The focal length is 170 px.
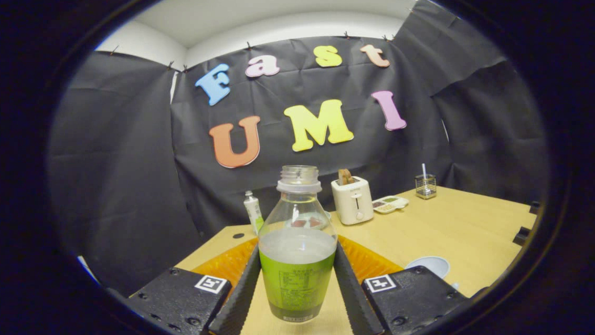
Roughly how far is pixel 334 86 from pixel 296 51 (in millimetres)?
442

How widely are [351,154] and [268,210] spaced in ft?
1.880

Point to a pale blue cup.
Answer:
(429, 265)

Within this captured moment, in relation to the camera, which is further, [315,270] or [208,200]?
[208,200]

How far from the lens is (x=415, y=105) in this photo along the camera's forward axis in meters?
0.855

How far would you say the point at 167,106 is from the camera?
824 mm

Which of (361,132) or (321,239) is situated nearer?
(321,239)

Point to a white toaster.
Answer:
(352, 201)

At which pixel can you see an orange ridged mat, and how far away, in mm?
[373, 261], 85 mm

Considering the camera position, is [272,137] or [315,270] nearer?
[315,270]

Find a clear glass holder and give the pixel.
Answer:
[425, 186]

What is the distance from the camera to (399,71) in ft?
2.839

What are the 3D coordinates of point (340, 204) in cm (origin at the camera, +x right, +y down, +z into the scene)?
(15.9, 15.6, 59.6)

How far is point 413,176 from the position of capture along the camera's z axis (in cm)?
85.2

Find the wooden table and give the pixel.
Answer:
(463, 224)

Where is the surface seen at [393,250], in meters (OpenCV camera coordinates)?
(0.237, 0.235, 0.319)

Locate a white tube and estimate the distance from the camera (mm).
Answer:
(253,209), 655 mm

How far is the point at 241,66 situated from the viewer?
0.941 metres

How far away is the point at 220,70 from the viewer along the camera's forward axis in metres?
0.934

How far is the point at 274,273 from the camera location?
94 millimetres

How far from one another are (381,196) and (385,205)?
240 millimetres

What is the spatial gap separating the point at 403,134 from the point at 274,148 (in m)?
0.781

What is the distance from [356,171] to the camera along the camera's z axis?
2.873ft
